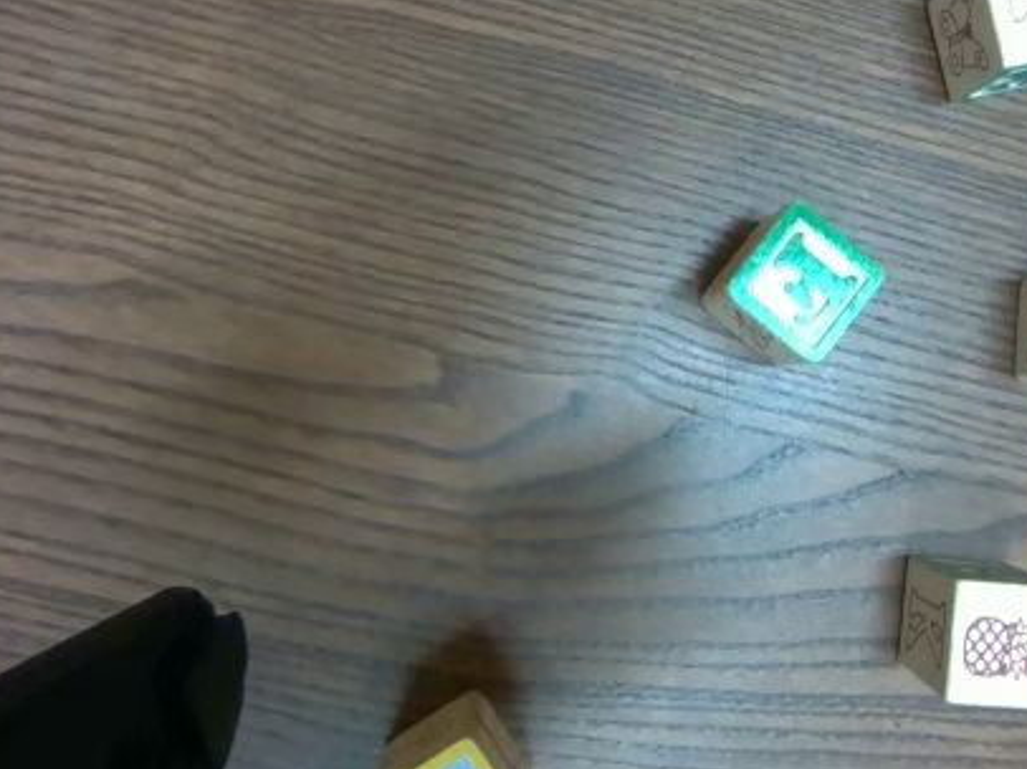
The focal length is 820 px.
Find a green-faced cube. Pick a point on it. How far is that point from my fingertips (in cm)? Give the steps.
Where the fingertips would meet: at (612, 639), depth ≈ 9.5 cm
Green-faced cube: at (795, 287), depth ≈ 20.2 cm
Forward = object depth - fingertip depth = 20.2 - 9.5 = 10.7 cm
Right of the fingertips ≈ 4.4 cm
Down from the fingertips ≈ -4.9 cm
Distance = sqrt(forward^2 + right^2 + down^2) = sqrt(10.7^2 + 4.4^2 + (-4.9)^2) = 12.6 cm
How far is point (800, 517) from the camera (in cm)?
23.1
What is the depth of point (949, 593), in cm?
20.8
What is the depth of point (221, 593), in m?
0.21
